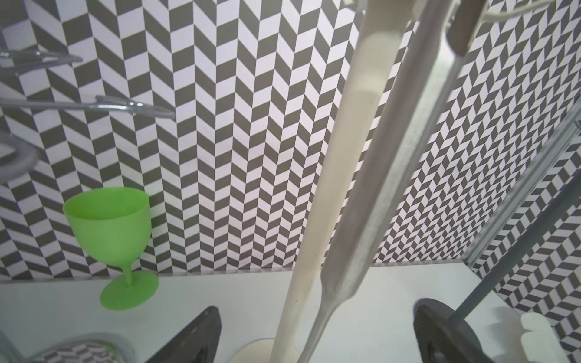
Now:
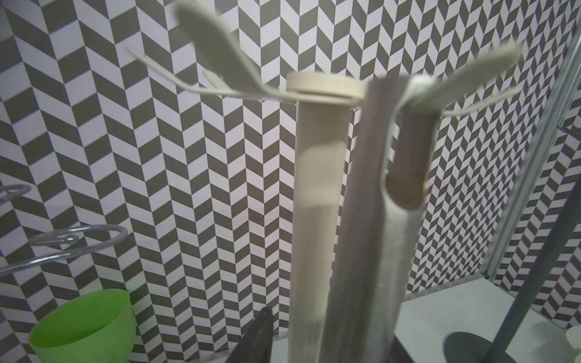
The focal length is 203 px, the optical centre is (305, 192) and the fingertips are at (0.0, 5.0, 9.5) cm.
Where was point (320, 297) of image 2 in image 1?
[344, 189]
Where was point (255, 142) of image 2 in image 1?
[283, 76]
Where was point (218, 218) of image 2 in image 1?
[237, 145]
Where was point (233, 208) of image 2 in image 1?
[251, 139]
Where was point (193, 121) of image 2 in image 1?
[228, 38]
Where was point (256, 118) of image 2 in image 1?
[288, 50]
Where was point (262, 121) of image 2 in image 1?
[294, 55]
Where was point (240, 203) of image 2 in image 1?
[259, 135]
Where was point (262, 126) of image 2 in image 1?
[293, 60]
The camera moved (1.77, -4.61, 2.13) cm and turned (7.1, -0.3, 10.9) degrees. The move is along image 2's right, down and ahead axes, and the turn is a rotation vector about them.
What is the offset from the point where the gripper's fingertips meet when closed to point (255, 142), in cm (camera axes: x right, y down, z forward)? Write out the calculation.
In image 1: (283, 76)
Lens distortion: small, but non-square pixels can throw off triangulation
Estimated depth ~ 30.3 cm
Right of the camera ~ -7.5 cm
Down from the camera ~ -7.0 cm
From the fingertips = (right, down, depth) - fingertips = (-7.5, -7.0, 30.3) - (0.0, 5.0, 9.5) = (-7.5, -12.0, 20.8) cm
Would the fingertips close on that exact spot? no
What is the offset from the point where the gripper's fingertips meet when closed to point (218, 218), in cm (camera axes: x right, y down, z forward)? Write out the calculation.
In image 1: (237, 145)
Lens distortion: small, but non-square pixels can throw off triangulation
Estimated depth ~ 31.9 cm
Right of the camera ~ -13.6 cm
Down from the camera ~ 3.9 cm
From the fingertips = (right, down, depth) - fingertips = (-13.6, 3.9, 31.9) - (0.0, 5.0, 9.5) = (-13.6, -1.1, 22.4) cm
Would the fingertips close on that exact spot? no
